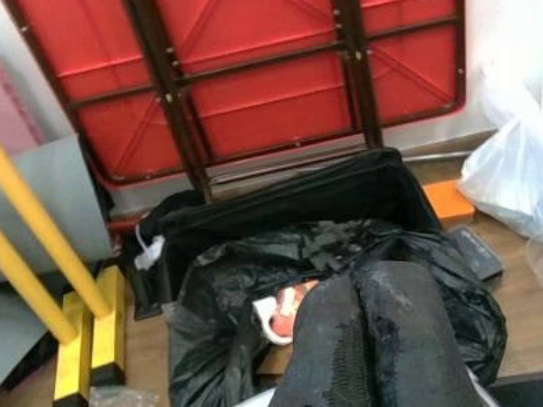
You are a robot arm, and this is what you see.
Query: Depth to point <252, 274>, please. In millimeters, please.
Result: 1020 mm
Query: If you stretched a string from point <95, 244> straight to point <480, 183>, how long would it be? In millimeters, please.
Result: 815 mm
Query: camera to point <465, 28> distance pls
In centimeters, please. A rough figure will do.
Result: 112 cm
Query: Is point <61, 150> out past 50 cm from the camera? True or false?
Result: true
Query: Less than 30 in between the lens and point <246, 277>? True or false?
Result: false
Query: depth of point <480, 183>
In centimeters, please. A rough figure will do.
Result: 118 cm
